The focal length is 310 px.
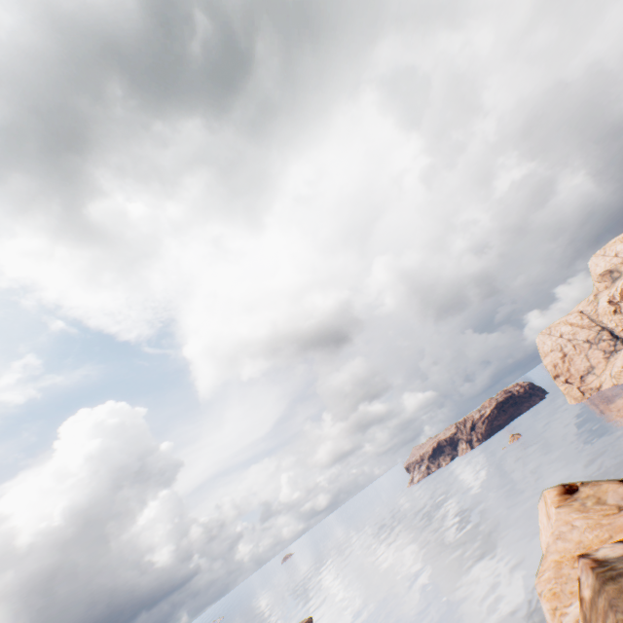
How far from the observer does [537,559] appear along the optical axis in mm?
52375

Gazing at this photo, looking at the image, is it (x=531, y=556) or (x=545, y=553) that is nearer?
(x=545, y=553)

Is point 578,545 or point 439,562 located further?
point 439,562

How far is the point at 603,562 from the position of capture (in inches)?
215

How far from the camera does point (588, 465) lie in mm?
69938

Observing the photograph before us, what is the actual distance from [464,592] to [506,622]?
1527cm

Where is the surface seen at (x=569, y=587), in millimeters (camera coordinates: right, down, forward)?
(10527, 11240, 12688)

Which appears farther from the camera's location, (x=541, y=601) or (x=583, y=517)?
(x=583, y=517)

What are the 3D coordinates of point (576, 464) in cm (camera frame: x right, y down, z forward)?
(6307, 3645, 7406)

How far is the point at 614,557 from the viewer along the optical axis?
5.50 metres

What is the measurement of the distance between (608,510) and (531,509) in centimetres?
7325

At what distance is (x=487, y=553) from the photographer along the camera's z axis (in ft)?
212

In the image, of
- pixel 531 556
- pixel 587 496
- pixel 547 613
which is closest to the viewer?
pixel 547 613

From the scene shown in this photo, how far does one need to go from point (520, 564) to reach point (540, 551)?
4.15 m

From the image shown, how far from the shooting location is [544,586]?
13883 mm

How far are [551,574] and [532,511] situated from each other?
72974 mm

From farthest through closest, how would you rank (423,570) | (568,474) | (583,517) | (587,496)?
(423,570) → (568,474) → (587,496) → (583,517)

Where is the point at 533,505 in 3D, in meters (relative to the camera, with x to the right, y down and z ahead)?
(49.94, 43.60, 69.94)

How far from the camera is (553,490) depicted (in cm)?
2028

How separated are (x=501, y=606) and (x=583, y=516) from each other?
166ft

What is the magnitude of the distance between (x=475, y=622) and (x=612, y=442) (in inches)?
2106

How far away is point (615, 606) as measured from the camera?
445 centimetres

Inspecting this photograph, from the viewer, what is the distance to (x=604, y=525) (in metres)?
13.8
